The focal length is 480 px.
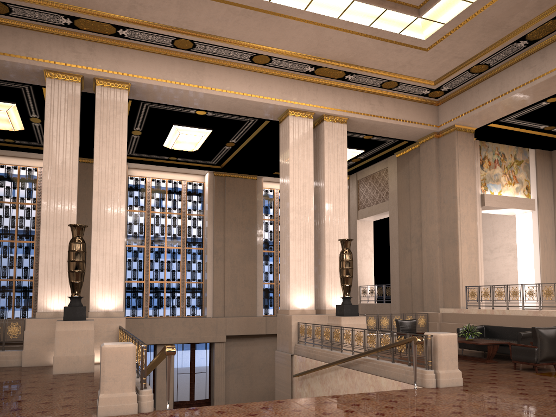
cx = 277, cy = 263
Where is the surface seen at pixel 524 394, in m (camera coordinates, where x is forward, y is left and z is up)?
(6.74, -3.47, -1.85)

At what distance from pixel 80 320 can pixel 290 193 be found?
6.06 metres

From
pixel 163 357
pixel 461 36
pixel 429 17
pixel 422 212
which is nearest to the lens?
pixel 163 357

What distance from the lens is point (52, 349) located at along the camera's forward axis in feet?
32.3

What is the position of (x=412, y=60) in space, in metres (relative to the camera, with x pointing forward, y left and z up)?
(11.98, -3.36, 5.08)

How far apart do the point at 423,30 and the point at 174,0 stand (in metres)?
5.42

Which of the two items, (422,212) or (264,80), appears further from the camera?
(422,212)

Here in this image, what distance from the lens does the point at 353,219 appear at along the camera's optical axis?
745 inches

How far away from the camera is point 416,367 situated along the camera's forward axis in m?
7.19

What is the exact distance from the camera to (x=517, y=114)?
13361mm

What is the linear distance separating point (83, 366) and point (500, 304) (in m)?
16.0

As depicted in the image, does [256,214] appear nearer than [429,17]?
No

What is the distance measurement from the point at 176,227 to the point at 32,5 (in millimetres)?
9854

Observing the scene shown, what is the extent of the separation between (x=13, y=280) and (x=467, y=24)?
15.6m

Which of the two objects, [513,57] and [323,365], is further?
[513,57]

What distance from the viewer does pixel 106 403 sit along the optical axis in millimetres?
5506

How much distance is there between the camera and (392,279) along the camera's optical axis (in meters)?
16.4

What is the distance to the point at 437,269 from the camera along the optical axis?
14.1m

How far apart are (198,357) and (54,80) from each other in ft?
35.7

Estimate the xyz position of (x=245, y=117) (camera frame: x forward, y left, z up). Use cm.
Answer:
(1317, 90, 402)

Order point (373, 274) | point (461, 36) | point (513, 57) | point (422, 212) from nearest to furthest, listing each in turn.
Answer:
1. point (461, 36)
2. point (513, 57)
3. point (422, 212)
4. point (373, 274)

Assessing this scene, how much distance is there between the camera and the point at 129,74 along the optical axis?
10.9 metres

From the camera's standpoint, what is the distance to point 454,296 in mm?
13621
